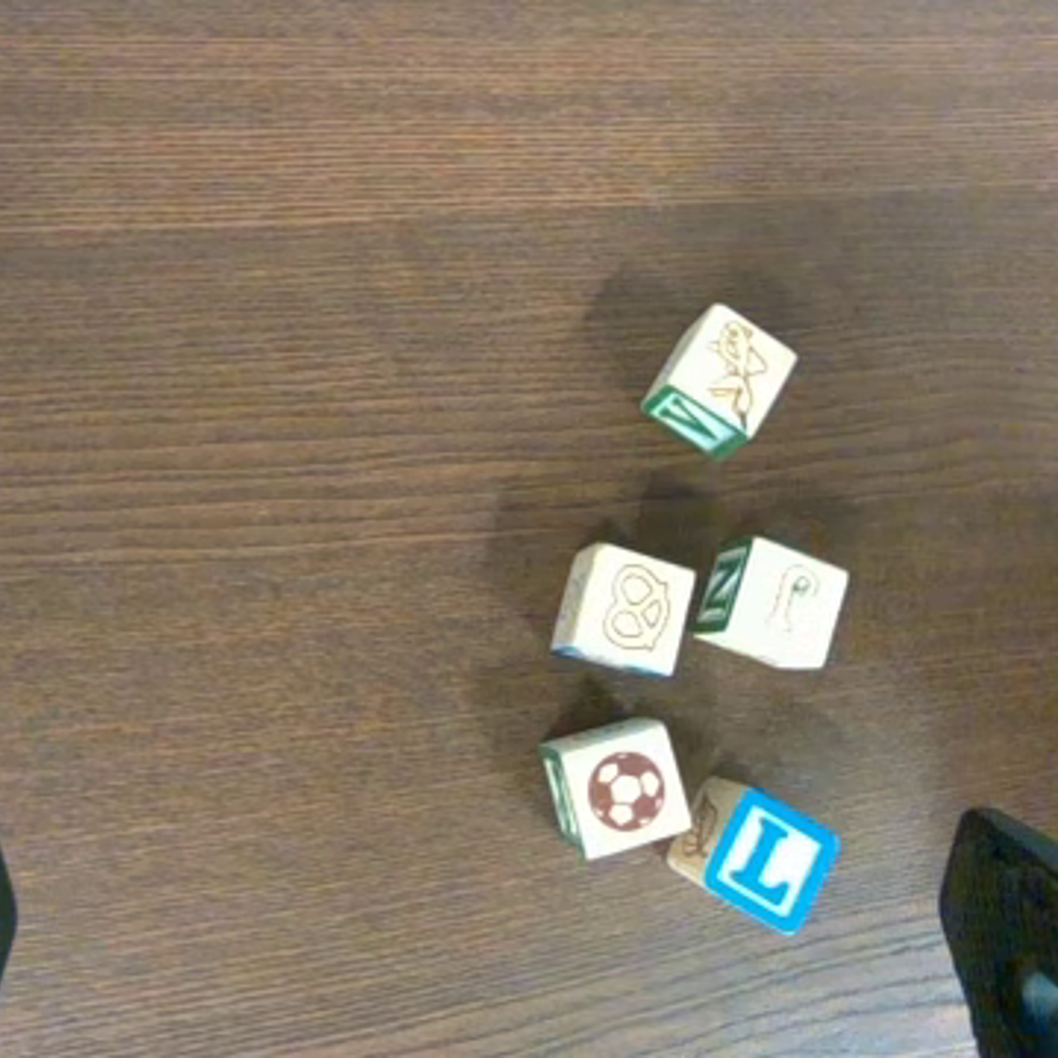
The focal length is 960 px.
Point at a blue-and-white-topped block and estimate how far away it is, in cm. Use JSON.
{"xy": [753, 850], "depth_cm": 25.8}
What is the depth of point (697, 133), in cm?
32.7
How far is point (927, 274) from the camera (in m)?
0.330
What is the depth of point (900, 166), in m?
0.336
